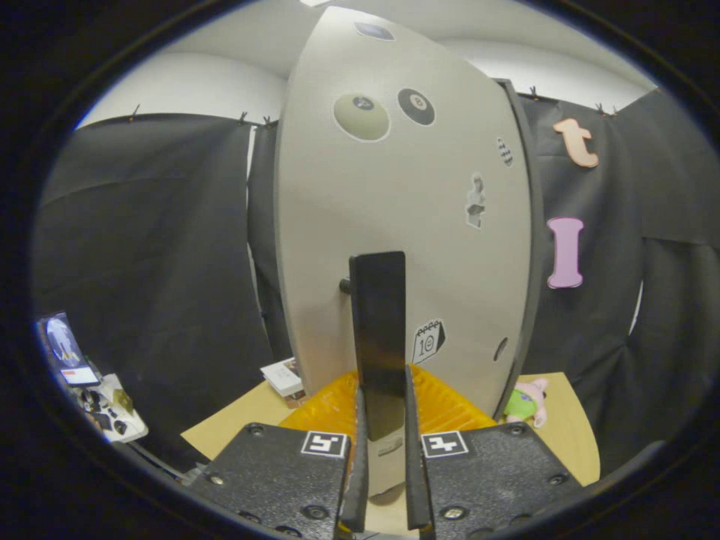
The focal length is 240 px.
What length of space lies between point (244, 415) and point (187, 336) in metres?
0.484

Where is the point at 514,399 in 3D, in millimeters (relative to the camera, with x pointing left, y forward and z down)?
(-442, 499, 442)

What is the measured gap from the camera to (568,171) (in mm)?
606

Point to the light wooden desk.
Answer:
(229, 427)

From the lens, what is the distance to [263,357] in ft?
3.546

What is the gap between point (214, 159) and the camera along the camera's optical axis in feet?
2.785

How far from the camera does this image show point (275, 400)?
0.720 metres

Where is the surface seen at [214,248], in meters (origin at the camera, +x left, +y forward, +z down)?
(0.643, 0.916, -0.107)

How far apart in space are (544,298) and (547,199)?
0.454 m

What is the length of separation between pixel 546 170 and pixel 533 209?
0.664 meters

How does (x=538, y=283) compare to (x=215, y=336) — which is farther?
(x=215, y=336)

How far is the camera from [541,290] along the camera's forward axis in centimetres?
74.6

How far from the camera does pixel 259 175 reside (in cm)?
103.6

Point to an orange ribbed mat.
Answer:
[333, 405]

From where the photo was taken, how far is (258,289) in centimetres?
110.7

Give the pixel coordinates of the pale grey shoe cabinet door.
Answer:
(407, 225)

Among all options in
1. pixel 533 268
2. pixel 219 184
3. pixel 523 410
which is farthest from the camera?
pixel 219 184

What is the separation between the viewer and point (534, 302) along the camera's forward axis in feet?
1.092

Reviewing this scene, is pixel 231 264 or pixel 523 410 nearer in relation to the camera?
pixel 523 410

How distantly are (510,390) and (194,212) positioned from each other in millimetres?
1270

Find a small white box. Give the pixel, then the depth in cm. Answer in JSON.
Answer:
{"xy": [283, 376], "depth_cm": 70.1}
